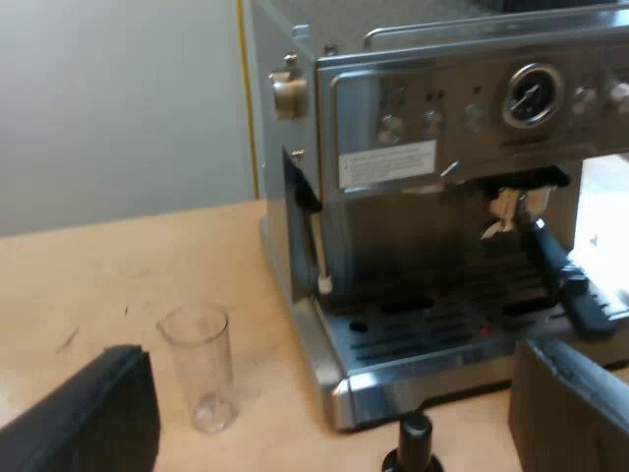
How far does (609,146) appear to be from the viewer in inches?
17.63

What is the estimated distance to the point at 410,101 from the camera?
1.256ft

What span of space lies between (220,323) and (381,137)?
0.21 meters

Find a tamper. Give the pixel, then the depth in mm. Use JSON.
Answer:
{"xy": [413, 440], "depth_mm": 436}

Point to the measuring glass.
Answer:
(200, 366)

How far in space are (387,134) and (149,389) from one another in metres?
0.30

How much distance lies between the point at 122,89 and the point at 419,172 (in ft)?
2.92

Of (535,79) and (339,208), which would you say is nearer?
(535,79)

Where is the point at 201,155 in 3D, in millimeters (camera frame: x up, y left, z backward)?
(199, 251, -1246)

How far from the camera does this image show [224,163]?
50.00 inches

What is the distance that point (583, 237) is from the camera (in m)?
0.76

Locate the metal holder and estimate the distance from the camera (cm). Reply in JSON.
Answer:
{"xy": [555, 269], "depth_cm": 44.2}

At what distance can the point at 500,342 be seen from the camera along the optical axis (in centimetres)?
53.1

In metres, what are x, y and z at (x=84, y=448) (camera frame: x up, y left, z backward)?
(-0.028, 0.034, -0.085)

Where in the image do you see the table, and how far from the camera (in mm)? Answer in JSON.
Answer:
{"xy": [107, 265], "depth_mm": 740}

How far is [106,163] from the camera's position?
3.939 feet

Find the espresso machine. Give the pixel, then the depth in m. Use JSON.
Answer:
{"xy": [442, 197], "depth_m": 0.570}

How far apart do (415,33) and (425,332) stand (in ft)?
0.89

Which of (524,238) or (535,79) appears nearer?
(535,79)

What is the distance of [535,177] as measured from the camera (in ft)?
1.65

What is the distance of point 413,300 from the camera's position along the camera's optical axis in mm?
582

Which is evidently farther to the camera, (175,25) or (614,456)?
(175,25)
